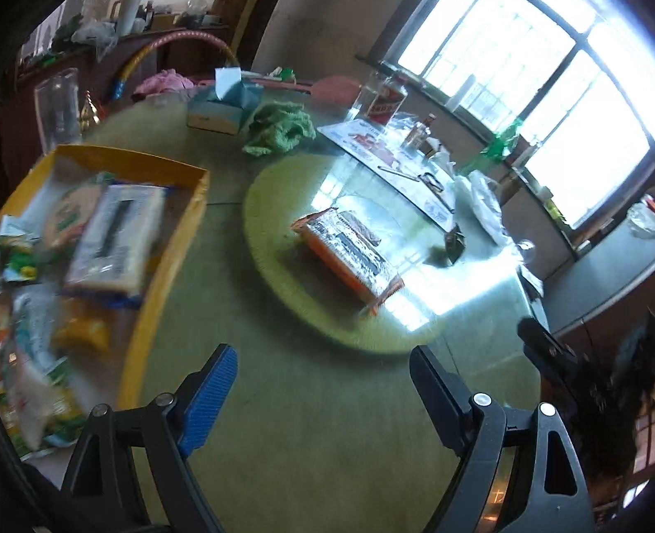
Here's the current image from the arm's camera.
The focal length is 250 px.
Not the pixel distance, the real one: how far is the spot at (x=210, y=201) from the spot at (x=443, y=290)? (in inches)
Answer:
13.4 in
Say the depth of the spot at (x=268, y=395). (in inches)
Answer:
7.8 in
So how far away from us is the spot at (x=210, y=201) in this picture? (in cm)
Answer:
27.2 cm
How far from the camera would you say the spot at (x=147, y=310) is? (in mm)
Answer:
129 mm
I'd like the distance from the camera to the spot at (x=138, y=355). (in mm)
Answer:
117 mm
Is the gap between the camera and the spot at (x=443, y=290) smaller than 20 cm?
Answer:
no
